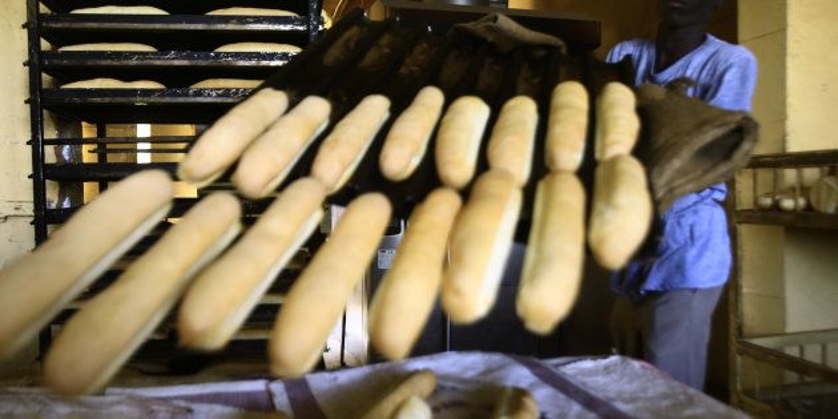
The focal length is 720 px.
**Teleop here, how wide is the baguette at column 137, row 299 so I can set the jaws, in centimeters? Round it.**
About 6 centimeters.

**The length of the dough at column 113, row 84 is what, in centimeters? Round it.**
About 28 centimeters.

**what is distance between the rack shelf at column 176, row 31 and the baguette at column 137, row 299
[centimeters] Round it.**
About 142 centimeters.

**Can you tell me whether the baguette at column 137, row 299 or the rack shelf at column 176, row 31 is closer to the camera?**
The baguette.

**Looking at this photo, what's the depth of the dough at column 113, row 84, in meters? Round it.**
About 2.01 meters.

